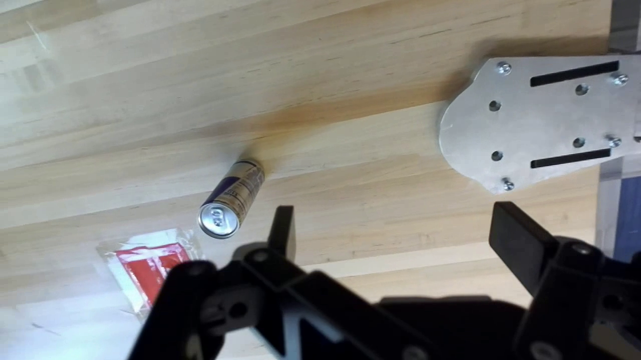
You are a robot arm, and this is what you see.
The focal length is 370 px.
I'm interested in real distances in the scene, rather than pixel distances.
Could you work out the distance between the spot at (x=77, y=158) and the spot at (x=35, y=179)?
I'd say 0.095 meters.

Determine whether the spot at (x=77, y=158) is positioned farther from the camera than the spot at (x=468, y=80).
yes

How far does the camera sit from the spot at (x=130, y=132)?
That's 0.540 meters.

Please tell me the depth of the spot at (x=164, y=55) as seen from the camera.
Looks like 0.486 meters.

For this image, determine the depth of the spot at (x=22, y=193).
It's about 0.608 meters away.

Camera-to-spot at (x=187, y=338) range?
0.084 meters from the camera.

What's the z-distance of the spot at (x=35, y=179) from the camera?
The camera is 0.593 meters from the spot at (x=35, y=179).

